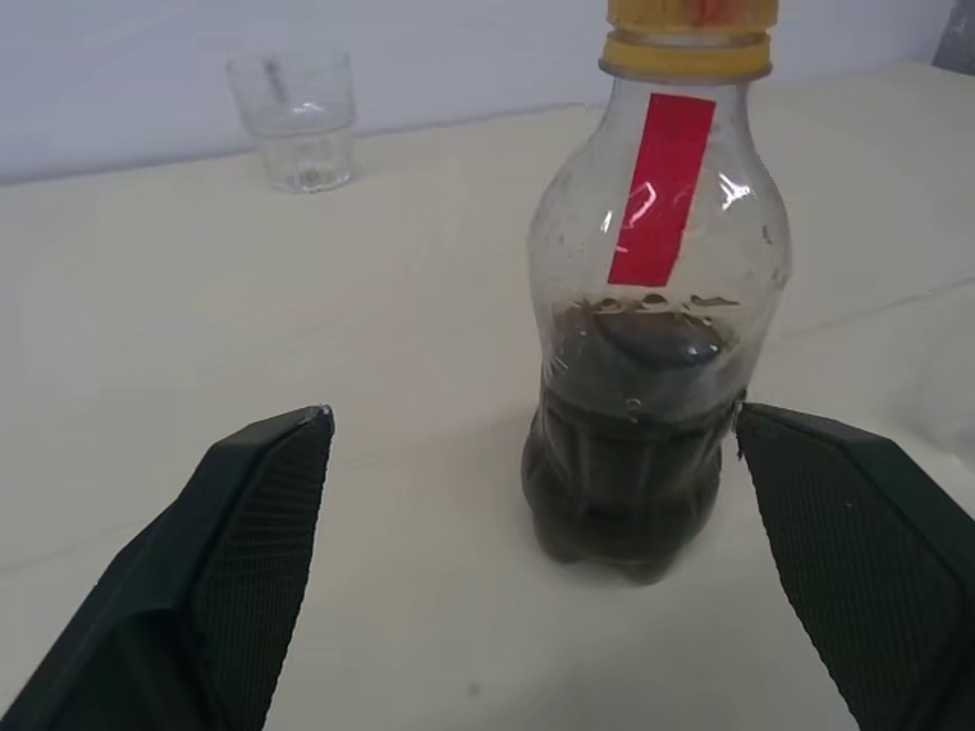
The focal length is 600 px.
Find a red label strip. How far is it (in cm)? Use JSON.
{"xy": [678, 121], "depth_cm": 11.4}
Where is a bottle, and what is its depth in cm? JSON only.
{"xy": [661, 259], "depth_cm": 12.6}
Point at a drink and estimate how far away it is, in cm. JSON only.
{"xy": [604, 381], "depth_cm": 14.5}
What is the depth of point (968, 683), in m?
0.057
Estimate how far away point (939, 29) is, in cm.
73.5
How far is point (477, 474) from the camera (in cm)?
22.1
